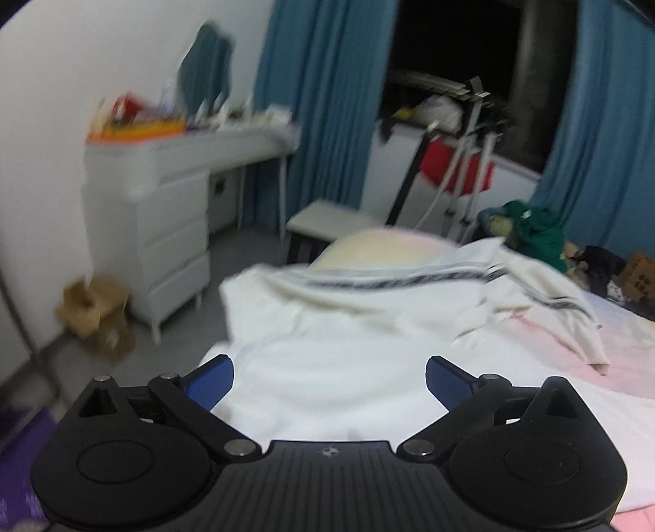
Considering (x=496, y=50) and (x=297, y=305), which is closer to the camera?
(x=297, y=305)

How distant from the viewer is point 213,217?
6.593 ft

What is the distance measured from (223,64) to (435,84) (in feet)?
5.042

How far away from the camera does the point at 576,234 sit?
1573 mm

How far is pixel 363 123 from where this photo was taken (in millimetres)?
1786

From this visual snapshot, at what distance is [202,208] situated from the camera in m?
1.206

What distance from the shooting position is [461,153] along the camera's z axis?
1191mm

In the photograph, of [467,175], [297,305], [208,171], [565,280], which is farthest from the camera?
[467,175]

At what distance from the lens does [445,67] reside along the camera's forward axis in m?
1.699

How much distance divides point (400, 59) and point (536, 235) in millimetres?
1584

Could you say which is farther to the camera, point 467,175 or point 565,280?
point 467,175

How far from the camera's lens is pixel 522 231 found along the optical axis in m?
1.339

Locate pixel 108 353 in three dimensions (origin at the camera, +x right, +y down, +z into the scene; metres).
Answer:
(-0.910, 0.275, 0.980)

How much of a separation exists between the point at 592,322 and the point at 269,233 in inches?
82.47

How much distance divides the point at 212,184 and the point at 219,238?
0.396 meters

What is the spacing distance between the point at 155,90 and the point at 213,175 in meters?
0.786

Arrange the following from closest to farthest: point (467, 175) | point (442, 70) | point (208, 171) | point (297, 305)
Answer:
point (297, 305)
point (208, 171)
point (467, 175)
point (442, 70)

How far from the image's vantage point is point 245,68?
1.629 meters

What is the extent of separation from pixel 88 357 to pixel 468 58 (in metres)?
2.847

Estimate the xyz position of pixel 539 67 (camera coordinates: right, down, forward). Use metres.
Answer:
(1.399, -1.476, 1.304)

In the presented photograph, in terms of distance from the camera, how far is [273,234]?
226.5cm

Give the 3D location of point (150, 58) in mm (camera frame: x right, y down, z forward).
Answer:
(-860, -1075, 950)

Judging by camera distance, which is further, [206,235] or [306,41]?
[306,41]
